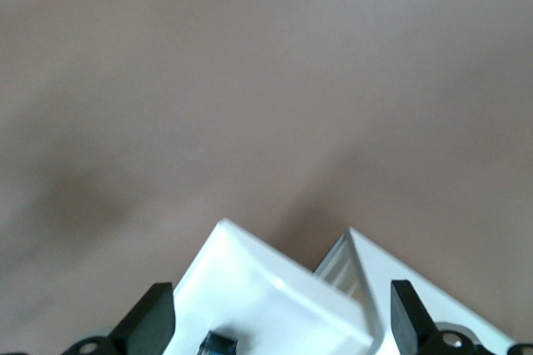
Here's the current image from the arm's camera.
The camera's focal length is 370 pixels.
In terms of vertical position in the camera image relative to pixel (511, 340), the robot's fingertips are further up.
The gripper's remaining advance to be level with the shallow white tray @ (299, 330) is 7.8 inches.
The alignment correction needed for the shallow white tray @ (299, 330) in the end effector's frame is 0.2 inches to the right and 5.8 inches down.
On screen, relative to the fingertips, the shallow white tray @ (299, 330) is lower.
